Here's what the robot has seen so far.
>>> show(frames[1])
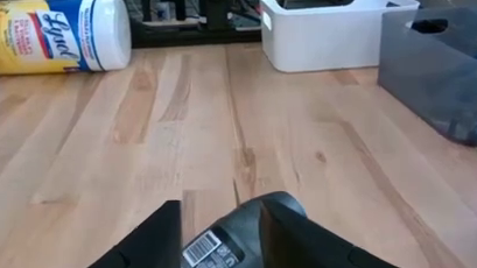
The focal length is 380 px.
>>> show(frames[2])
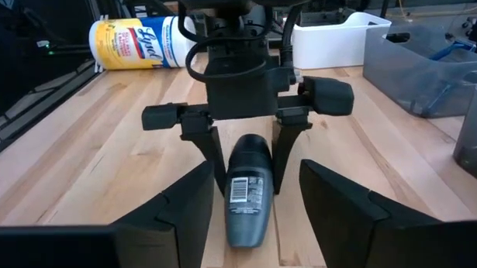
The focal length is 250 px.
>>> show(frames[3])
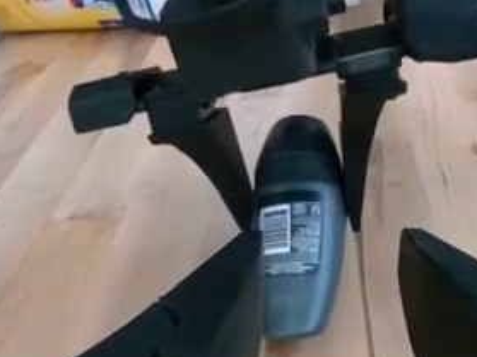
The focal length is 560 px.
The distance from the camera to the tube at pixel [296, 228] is 0.240 meters.
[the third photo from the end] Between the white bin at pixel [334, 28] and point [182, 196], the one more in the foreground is point [182, 196].
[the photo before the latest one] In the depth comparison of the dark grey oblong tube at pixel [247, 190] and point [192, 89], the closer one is the dark grey oblong tube at pixel [247, 190].
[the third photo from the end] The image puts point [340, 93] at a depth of 0.489 meters.
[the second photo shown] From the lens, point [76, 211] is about 0.251 meters away.
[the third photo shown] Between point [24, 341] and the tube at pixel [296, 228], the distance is 0.133 meters.
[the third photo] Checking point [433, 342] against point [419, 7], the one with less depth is point [433, 342].
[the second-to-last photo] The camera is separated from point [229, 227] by 0.208 meters.
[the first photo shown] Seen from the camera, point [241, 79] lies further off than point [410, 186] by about 0.206 meters.
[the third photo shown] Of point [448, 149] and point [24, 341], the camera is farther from point [448, 149].
